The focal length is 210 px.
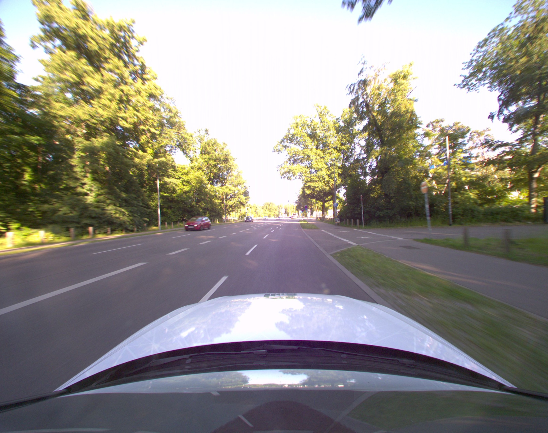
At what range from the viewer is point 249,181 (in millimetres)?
58121

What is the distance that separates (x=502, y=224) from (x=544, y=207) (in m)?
2.90

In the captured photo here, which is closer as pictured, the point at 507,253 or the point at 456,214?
the point at 507,253

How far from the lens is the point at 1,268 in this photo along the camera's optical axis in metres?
6.17

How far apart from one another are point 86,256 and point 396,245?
13.0 metres

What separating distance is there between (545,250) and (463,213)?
15672 millimetres

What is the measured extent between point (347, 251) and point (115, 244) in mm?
12159

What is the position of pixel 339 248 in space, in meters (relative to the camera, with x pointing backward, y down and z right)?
(-9.19, 1.48, 2.74)

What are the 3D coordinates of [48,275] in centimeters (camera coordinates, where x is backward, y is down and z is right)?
(-538, 156, -602)

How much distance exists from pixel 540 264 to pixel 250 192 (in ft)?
192

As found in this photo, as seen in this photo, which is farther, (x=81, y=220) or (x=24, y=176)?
(x=24, y=176)

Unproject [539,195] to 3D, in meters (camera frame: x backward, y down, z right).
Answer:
(-19.76, -1.91, 25.22)

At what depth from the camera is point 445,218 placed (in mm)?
19299

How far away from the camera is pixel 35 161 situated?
58.8 ft

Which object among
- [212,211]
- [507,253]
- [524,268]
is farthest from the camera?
[212,211]

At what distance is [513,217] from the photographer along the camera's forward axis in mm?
17430

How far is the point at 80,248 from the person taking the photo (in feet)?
33.5

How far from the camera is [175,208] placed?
33.9 metres

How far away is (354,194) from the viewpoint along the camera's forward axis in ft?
76.2

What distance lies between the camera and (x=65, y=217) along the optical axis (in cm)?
1620

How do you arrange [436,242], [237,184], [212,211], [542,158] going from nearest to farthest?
[436,242], [542,158], [212,211], [237,184]

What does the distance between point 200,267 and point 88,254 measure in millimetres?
5804

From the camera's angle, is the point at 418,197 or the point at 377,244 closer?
the point at 377,244
